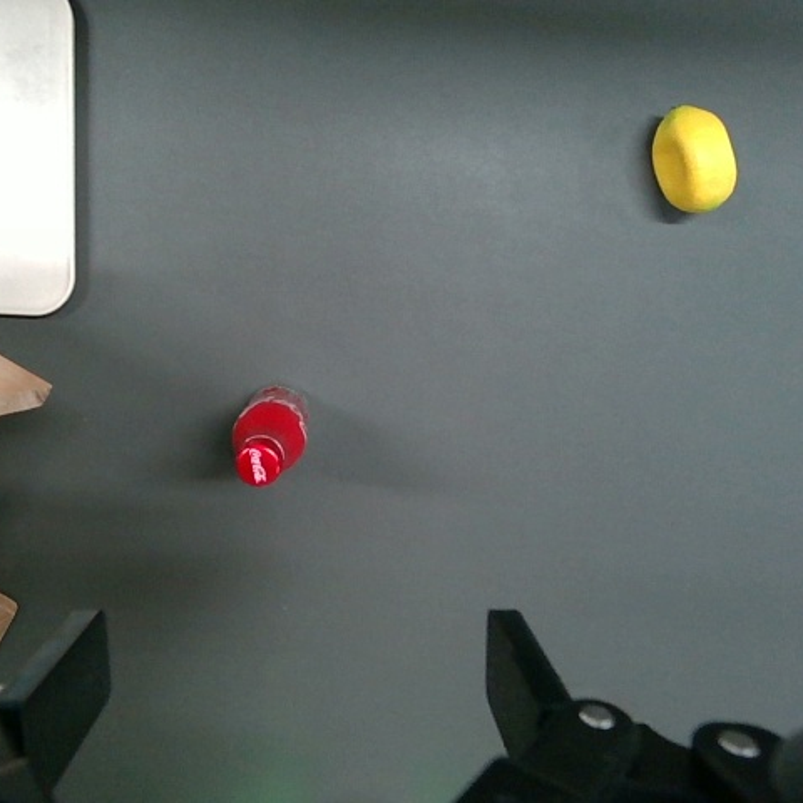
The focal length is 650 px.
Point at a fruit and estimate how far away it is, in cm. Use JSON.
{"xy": [696, 171], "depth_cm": 50.9}
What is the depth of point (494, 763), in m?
0.08
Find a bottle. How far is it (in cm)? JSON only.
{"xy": [273, 425], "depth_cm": 44.1}
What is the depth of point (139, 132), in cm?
53.8
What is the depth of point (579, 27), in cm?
53.7
